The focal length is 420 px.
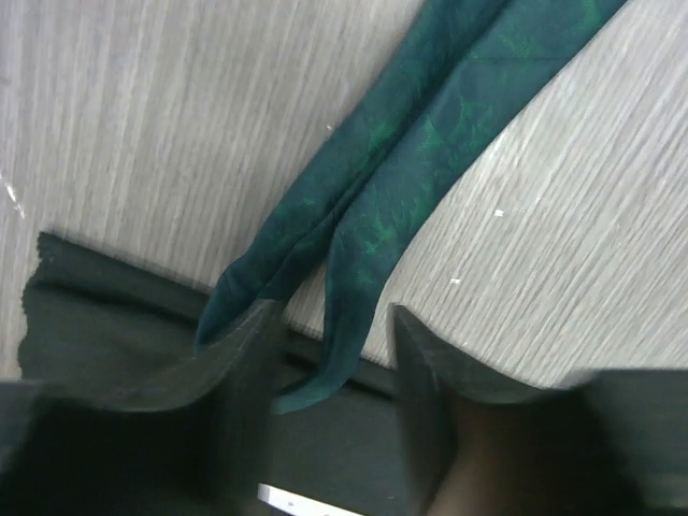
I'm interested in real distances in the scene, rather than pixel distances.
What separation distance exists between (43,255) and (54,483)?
184mm

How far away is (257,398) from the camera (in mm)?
106

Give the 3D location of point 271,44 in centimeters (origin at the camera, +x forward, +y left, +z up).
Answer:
(15.9, 2.8, 8.2)

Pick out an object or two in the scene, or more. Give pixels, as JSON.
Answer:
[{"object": "tie", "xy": [430, 140]}]

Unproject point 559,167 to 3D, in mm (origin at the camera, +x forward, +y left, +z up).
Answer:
(167, -86, 37)

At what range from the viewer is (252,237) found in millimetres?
186

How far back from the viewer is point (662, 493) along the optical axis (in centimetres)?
2.9

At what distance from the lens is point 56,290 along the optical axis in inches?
7.14

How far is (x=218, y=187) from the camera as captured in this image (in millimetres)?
179

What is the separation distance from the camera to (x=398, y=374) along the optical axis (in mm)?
130

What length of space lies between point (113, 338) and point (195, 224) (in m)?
0.065

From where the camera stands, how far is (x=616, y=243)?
17.6 centimetres

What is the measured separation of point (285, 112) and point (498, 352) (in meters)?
0.143

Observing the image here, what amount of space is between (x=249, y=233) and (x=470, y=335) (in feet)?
0.363

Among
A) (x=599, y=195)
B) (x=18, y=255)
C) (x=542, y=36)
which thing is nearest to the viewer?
(x=542, y=36)

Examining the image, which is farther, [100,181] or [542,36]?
[100,181]

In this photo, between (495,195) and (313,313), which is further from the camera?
(313,313)

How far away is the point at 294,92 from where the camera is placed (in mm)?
165
